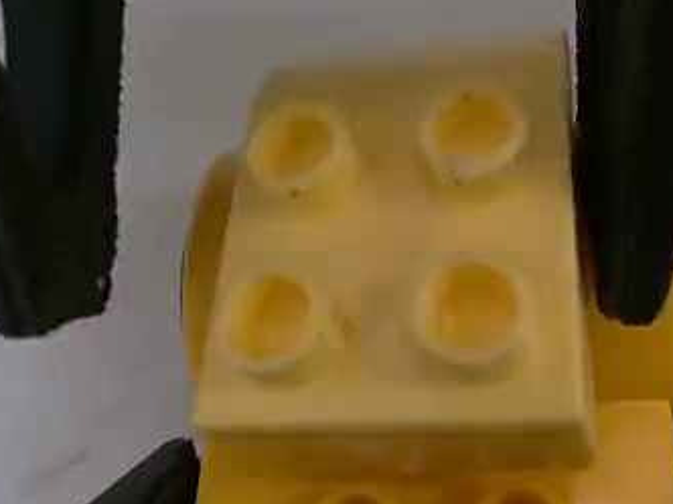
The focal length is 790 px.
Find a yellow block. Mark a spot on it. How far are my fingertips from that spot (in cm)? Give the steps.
Where the fingertips would meet: pixel (447, 480), depth ≈ 9.5 cm
Yellow block: pixel (396, 322), depth ≈ 7.1 cm
Forward = object depth - fingertip depth = 7.1 - 9.5 = -2.4 cm
Right of the fingertips ≈ -0.5 cm
Down from the fingertips ≈ -2.3 cm
Distance = sqrt(forward^2 + right^2 + down^2) = sqrt((-2.4)^2 + (-0.5)^2 + (-2.3)^2) = 3.4 cm
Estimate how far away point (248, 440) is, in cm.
7.1
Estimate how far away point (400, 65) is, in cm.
8.5
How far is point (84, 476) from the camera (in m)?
0.104
